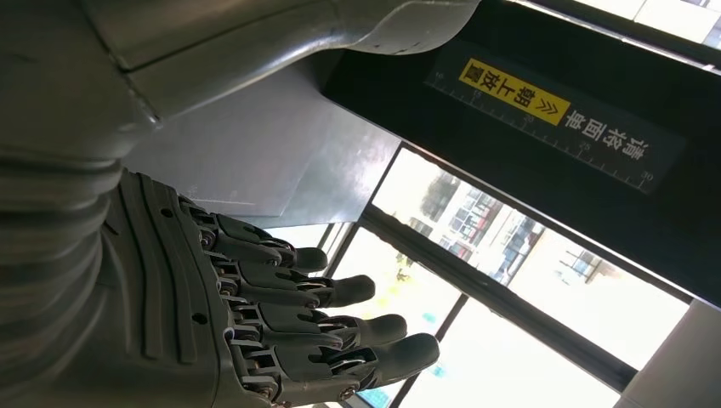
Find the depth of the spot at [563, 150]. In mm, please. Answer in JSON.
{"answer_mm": 290}
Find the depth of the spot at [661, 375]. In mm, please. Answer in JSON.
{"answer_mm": 2171}
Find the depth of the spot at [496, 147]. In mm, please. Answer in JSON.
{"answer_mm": 311}
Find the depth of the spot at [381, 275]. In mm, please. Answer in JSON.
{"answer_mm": 2936}
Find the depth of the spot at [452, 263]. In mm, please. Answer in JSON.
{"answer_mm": 2734}
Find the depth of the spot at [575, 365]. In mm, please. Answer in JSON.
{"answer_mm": 2415}
